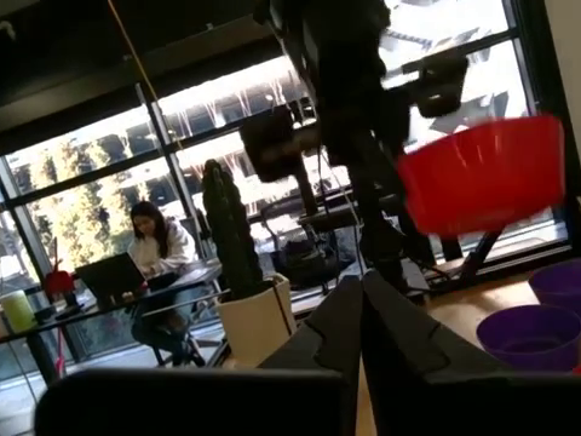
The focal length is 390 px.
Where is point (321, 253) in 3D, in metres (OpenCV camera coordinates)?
(0.216, 0.245, 2.670)

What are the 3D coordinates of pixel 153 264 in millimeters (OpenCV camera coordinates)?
(-800, 275, 2370)

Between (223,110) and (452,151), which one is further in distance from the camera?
(223,110)

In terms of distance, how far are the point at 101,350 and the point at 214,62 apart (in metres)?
2.47

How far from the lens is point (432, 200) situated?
25.8 centimetres

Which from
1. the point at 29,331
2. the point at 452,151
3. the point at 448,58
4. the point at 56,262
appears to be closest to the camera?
the point at 452,151

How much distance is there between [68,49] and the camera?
2.93m

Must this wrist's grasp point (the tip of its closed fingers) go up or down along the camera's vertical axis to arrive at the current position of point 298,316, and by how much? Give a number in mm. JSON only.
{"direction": "down", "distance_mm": 185}

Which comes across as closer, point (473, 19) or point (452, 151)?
point (452, 151)

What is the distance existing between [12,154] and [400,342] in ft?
13.43

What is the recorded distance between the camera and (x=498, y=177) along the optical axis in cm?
23.0

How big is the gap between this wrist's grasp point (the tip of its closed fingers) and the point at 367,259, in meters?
0.66

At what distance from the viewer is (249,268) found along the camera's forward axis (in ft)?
2.16

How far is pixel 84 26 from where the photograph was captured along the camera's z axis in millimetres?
2892

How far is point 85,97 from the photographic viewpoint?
2996 millimetres

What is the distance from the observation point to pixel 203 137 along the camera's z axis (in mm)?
3203

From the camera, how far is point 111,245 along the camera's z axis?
3.45m

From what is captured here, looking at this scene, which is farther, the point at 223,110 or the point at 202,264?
the point at 223,110

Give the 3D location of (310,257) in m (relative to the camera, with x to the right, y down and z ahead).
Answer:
(0.140, 0.267, 2.653)

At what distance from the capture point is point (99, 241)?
3456mm

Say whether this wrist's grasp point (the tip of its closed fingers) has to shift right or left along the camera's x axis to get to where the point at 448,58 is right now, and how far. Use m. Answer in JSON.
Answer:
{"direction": "right", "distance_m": 0.117}

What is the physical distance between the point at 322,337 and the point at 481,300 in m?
0.69

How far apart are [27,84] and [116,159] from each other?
0.77 m

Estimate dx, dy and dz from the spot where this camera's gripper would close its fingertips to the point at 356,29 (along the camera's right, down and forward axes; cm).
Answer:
(3.2, -16.6, 19.3)

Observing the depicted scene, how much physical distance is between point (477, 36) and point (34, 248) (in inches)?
156.35

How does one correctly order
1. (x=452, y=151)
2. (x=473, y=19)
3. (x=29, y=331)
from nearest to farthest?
(x=452, y=151)
(x=29, y=331)
(x=473, y=19)

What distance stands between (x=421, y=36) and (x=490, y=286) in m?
2.68
